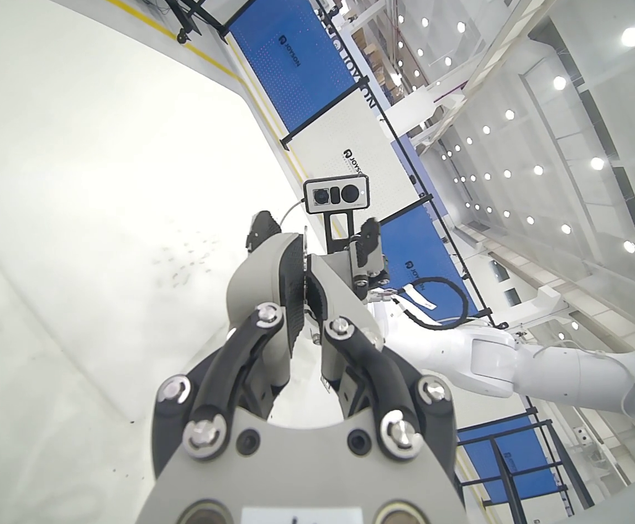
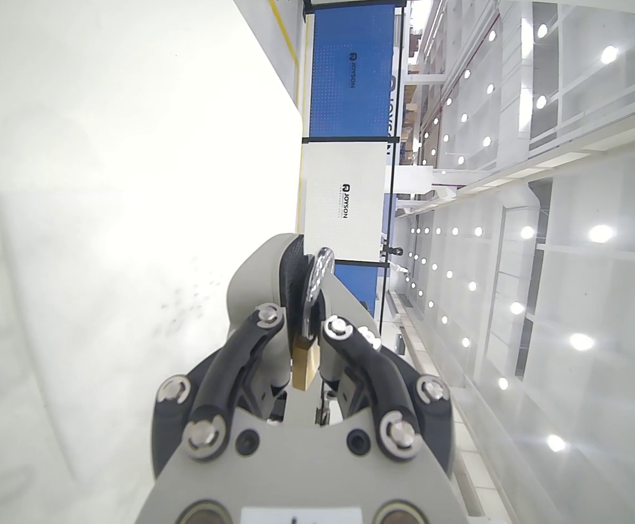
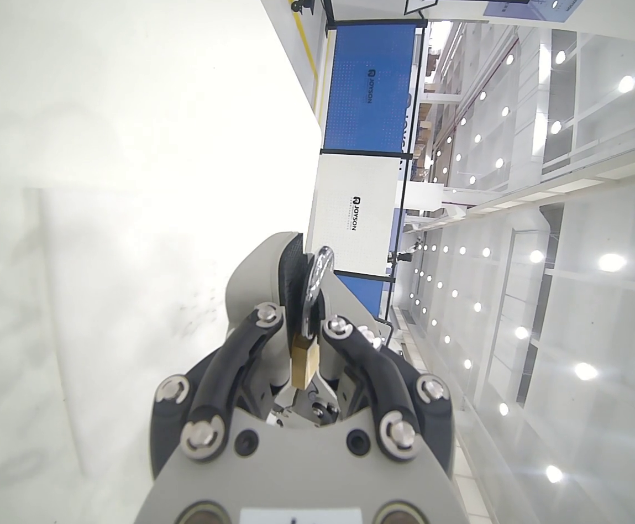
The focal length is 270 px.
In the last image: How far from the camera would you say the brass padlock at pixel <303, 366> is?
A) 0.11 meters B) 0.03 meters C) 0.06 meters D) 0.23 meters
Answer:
A
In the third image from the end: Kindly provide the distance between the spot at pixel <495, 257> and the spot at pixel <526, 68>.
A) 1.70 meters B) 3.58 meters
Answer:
B
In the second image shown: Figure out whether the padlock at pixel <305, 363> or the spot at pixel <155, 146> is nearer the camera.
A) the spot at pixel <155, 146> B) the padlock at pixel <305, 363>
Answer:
B
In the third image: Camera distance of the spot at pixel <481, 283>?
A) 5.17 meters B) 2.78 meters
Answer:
A
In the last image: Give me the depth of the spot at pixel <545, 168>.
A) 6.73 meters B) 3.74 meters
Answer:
B
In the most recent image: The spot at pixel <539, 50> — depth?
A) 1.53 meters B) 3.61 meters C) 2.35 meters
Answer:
B
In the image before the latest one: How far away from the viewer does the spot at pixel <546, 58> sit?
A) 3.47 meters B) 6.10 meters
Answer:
A
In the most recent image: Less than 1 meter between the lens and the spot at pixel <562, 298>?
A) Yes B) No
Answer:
B
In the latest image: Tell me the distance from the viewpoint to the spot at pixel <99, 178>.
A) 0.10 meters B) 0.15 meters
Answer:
B
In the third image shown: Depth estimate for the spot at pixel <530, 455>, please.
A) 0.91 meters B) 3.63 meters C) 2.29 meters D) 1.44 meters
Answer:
B
